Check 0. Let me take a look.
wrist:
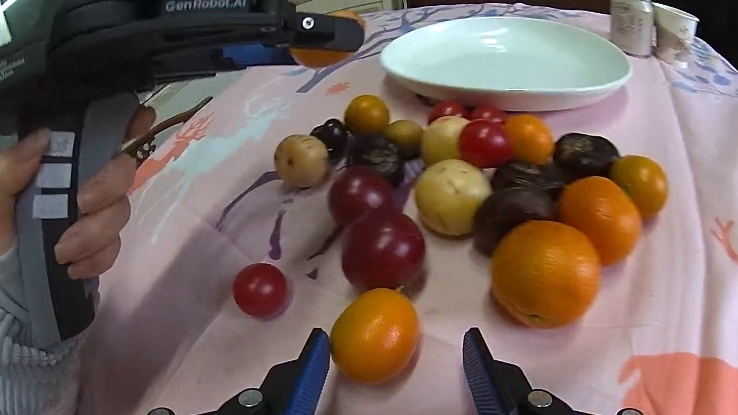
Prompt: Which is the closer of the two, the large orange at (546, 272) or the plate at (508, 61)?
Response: large orange

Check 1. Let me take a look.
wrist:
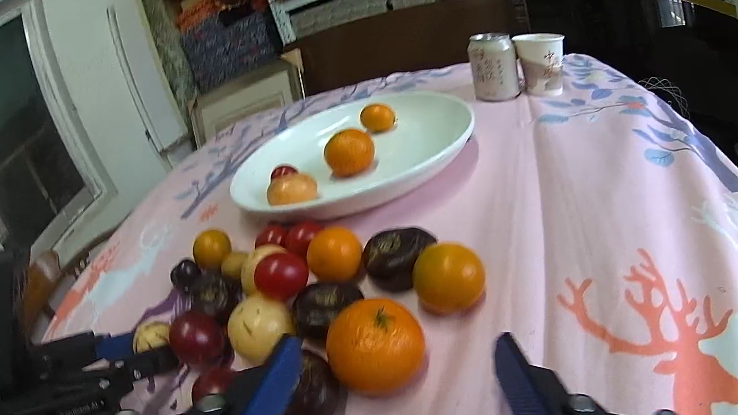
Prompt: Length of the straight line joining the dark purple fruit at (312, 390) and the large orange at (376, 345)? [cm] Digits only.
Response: 3.9

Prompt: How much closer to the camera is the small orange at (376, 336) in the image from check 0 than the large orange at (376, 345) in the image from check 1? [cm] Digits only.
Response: 2.0

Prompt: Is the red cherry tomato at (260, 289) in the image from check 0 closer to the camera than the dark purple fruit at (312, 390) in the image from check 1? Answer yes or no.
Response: No

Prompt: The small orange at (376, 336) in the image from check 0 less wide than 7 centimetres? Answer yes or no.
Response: Yes

